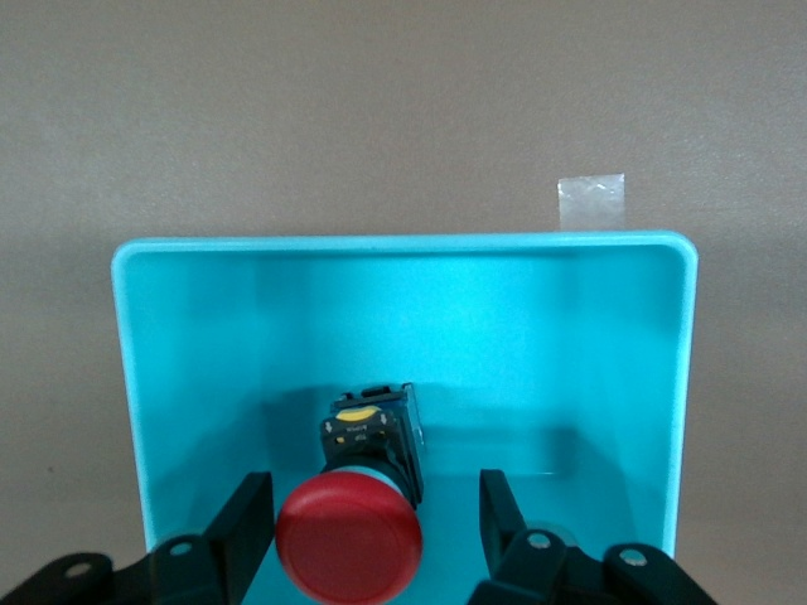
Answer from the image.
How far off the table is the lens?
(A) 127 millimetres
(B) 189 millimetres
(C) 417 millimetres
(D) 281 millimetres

(B) 189 millimetres

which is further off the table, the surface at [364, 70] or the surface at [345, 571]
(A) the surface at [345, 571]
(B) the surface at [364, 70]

(A) the surface at [345, 571]

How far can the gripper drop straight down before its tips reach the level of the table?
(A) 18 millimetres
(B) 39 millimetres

(B) 39 millimetres

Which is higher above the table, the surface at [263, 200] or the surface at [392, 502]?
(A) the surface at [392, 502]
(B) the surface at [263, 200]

(A) the surface at [392, 502]

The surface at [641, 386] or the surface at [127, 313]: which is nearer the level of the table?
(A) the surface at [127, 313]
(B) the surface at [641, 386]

(B) the surface at [641, 386]

